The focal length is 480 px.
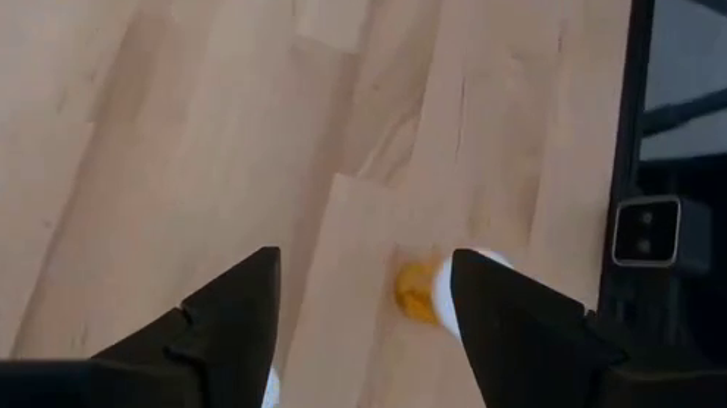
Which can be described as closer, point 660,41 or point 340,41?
point 340,41

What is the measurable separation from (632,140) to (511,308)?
0.341 meters

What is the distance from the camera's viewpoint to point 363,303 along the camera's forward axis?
0.287m

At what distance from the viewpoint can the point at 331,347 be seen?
278 mm

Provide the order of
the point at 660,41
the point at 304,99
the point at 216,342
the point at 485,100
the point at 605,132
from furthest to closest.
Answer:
the point at 660,41
the point at 605,132
the point at 485,100
the point at 304,99
the point at 216,342

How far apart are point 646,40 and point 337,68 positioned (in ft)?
0.851

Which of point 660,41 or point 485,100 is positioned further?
point 660,41

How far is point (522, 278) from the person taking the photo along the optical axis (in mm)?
90

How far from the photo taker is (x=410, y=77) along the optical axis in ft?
1.037

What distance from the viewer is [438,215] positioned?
309 mm

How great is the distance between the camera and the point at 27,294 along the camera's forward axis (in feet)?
0.766

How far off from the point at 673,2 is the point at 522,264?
0.904 ft

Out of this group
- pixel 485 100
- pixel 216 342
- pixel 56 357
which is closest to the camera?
pixel 216 342

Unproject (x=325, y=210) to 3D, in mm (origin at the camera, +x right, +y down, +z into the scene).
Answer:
(-23, 4, 287)

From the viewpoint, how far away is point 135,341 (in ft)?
0.206

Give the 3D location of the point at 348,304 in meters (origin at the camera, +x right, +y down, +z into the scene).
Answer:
(-0.009, 0.060, 0.284)

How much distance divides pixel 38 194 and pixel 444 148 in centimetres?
24.0

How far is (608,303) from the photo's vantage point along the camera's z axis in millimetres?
337

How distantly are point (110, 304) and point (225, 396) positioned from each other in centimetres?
21.3

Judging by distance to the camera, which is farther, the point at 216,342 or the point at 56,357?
the point at 56,357

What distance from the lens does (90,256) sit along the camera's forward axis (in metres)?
0.245

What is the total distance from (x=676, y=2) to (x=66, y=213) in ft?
1.605

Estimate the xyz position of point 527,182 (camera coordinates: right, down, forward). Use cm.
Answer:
(11.2, -1.5, 33.3)
